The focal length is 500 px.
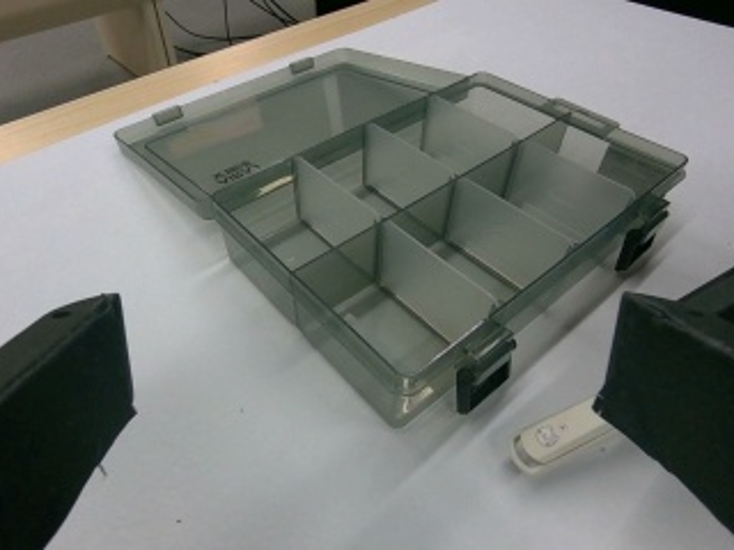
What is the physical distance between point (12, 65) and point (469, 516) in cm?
242.5

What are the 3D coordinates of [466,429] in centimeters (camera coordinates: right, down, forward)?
(3.8, 6.0, 19.8)

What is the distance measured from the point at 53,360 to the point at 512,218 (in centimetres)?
19.6

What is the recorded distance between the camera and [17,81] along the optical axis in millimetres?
1775

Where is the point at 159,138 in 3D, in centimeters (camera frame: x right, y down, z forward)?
(-13.8, -9.1, 31.9)

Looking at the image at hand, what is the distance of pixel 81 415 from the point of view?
0.245 feet

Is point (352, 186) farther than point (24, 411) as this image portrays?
Yes

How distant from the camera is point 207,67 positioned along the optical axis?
454 mm

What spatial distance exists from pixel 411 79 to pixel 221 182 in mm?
202

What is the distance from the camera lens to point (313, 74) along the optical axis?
394mm

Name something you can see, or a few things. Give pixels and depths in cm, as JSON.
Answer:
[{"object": "box", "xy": [436, 230], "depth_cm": 25.5}, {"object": "stick", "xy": [560, 436], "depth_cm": 18.4}]

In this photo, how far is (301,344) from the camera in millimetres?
221

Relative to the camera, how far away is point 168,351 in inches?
8.47

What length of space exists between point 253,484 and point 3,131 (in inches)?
14.48

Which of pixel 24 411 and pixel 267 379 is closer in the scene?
pixel 24 411

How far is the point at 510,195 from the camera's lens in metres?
0.280

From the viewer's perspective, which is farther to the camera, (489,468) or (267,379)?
(267,379)

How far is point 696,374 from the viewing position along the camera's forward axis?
0.068 metres
